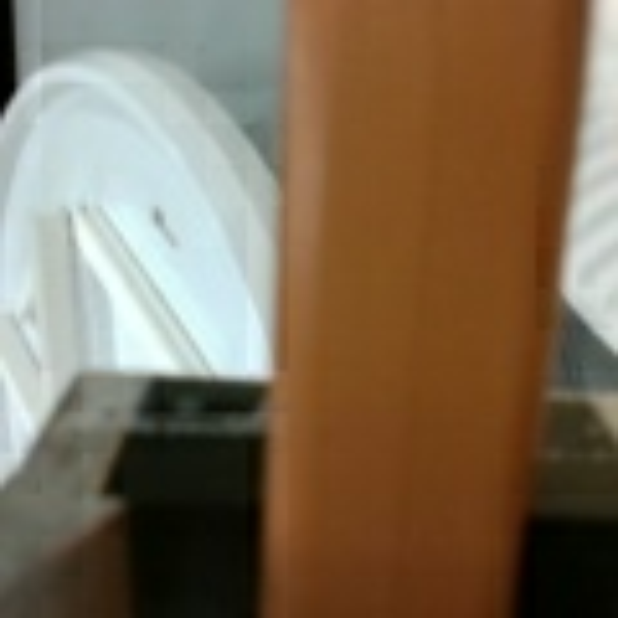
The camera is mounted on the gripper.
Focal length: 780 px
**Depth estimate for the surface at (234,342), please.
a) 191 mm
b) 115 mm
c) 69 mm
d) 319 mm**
a

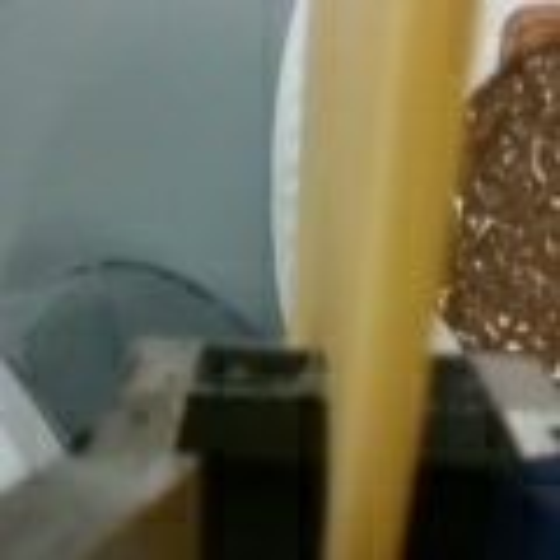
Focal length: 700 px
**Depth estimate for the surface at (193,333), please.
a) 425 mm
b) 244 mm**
b

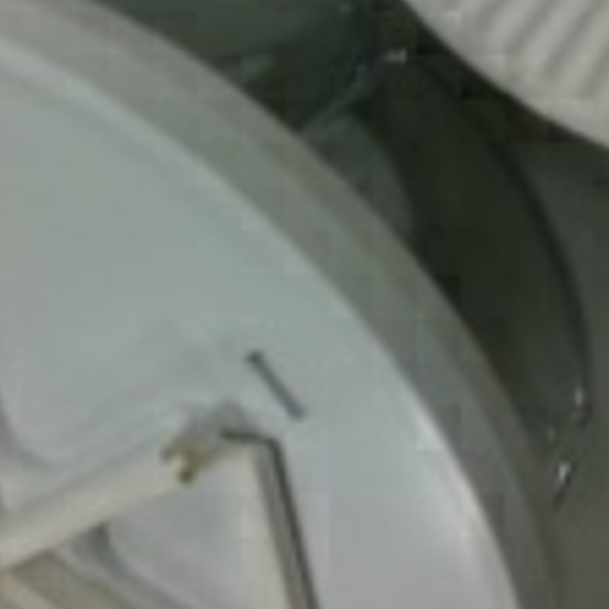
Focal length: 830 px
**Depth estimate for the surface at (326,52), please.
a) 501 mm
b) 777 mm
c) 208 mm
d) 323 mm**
c

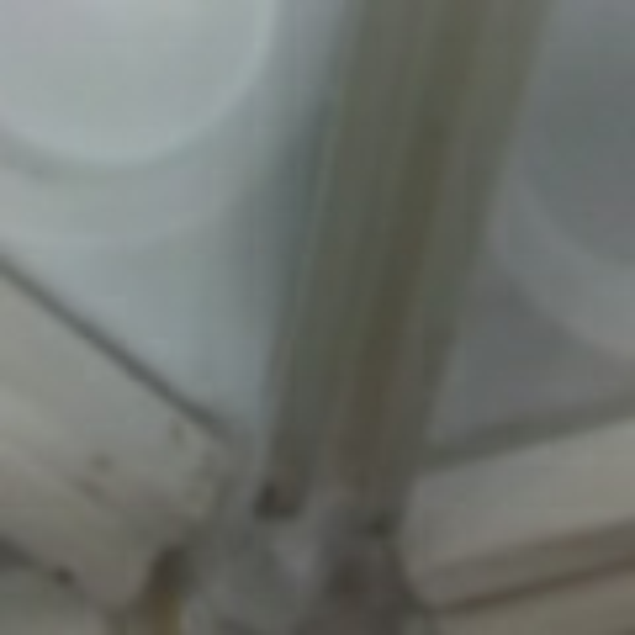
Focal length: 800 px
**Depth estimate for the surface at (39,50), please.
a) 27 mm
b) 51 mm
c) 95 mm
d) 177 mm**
b

